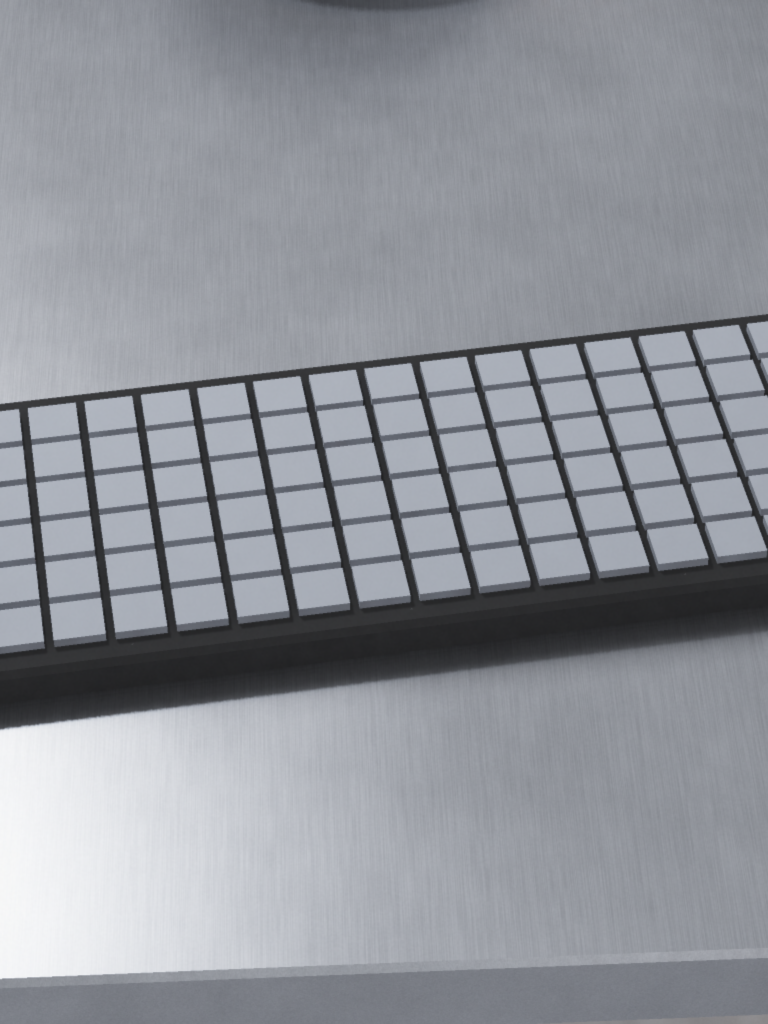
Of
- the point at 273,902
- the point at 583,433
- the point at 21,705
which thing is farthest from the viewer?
the point at 583,433

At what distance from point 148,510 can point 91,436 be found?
44 millimetres

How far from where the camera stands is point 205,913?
33.09 inches

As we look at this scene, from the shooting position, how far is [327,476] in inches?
37.66

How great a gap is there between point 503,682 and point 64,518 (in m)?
0.15

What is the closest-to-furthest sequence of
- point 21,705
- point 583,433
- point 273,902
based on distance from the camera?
1. point 273,902
2. point 21,705
3. point 583,433

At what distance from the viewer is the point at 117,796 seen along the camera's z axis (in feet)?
2.87

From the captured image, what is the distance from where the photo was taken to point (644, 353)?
996 mm

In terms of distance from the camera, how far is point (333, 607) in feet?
2.98

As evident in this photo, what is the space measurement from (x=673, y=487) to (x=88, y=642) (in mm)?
195

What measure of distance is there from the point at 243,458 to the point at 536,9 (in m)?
0.31

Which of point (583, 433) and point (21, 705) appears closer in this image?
point (21, 705)

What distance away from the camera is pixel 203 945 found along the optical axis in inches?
32.75

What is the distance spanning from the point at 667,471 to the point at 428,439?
0.08m

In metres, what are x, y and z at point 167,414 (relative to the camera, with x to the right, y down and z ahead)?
(-0.072, -0.032, 0.976)

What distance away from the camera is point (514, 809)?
2.846 ft

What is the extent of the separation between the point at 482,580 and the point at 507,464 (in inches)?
2.27

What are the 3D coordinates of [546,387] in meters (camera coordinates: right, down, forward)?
(0.055, -0.042, 0.983)

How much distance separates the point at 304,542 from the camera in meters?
0.93

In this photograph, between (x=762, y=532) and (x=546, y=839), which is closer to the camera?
(x=546, y=839)

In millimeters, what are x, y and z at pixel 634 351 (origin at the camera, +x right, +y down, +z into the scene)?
(85, -55, 996)

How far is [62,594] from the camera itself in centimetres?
91.4
